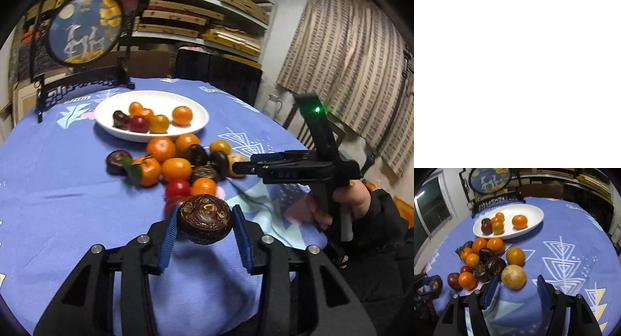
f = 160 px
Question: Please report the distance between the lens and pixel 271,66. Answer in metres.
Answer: The camera's distance to pixel 271,66 comes out to 1.446 m.

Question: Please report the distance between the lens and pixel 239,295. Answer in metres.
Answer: The range from the camera to pixel 239,295 is 0.114 m.

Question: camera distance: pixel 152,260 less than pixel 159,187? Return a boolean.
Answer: True

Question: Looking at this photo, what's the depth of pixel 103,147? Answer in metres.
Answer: The depth of pixel 103,147 is 0.235 m.

